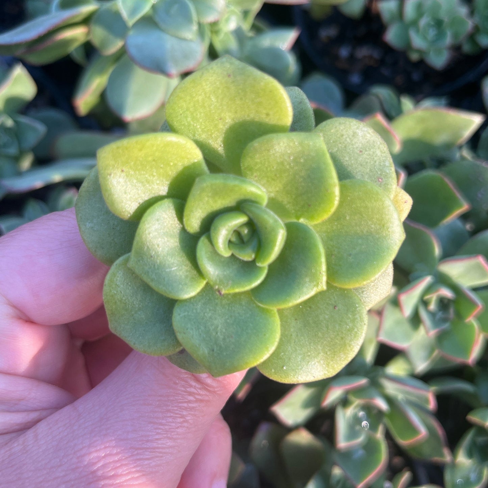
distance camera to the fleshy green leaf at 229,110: 133 millimetres
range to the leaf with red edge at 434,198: 203 millimetres
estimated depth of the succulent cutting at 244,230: 137 millimetres
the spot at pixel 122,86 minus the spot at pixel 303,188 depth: 87 millimetres
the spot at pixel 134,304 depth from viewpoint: 136 millimetres
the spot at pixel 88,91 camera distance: 222 millimetres
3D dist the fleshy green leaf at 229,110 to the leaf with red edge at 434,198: 93 millimetres
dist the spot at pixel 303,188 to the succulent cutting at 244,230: 15 millimetres
